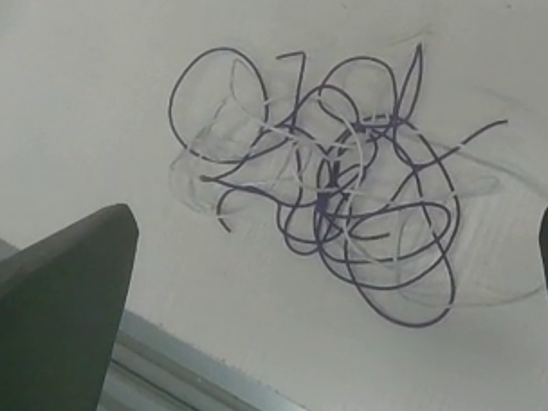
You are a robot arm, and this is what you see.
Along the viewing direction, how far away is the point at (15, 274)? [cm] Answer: 10.7 cm
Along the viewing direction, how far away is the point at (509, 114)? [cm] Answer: 38.6 cm
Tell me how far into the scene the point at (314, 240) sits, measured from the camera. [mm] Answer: 414 mm
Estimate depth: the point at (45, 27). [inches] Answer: 19.2 in
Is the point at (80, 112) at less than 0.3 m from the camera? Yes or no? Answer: no
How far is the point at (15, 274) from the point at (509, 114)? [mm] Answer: 332 mm
